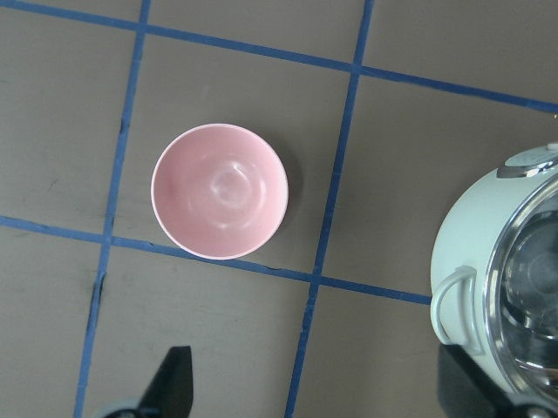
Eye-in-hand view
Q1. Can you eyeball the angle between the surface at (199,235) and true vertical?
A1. about 31 degrees

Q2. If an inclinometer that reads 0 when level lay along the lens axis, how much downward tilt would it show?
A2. about 87 degrees

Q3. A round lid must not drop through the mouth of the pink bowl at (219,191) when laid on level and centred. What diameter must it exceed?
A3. about 12.6 cm

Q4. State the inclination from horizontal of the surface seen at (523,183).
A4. about 79 degrees

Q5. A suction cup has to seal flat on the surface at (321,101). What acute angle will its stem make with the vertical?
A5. about 0 degrees

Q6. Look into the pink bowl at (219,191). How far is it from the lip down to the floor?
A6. about 4.5 cm

